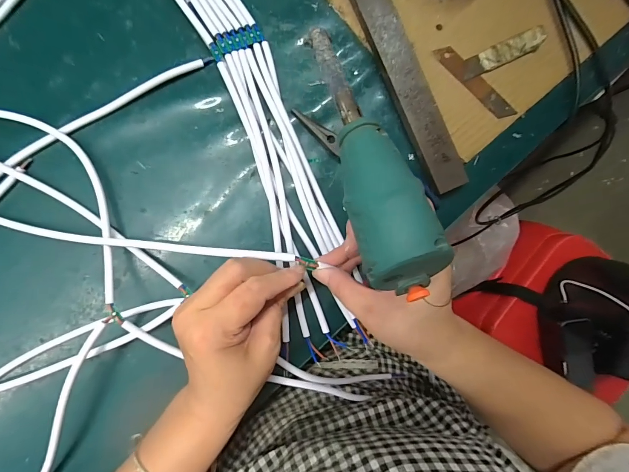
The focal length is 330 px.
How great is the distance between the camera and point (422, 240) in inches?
6.04

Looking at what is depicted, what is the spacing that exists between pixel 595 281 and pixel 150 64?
76.6 cm

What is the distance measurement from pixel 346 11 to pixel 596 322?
0.66 m

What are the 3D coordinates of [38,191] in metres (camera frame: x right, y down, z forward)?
(-0.241, -0.039, 0.292)

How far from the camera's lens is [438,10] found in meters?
0.31

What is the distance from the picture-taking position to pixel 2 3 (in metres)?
0.29

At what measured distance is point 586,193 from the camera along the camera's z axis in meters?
1.18

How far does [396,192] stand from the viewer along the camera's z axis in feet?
0.53

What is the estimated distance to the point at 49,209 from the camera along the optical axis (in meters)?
0.29

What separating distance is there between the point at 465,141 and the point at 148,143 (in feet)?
0.95

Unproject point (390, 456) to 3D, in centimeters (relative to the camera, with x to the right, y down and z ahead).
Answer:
(5.2, 15.0, 22.7)

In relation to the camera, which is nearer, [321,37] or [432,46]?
[321,37]

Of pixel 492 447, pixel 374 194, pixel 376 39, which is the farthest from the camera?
pixel 376 39

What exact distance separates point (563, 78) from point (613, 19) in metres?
0.08

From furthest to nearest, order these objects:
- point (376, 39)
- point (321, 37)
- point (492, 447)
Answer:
point (376, 39) > point (492, 447) > point (321, 37)

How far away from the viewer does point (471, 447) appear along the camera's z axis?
24.0 centimetres

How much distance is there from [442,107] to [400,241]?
21.3 centimetres

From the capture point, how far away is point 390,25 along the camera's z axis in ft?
0.96

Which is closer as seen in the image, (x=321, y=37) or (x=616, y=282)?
(x=321, y=37)

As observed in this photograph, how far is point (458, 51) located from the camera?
1.027 feet

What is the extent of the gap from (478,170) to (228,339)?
0.26m

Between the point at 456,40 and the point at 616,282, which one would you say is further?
the point at 616,282

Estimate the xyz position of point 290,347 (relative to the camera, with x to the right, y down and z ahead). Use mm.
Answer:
(-22, 101, 302)
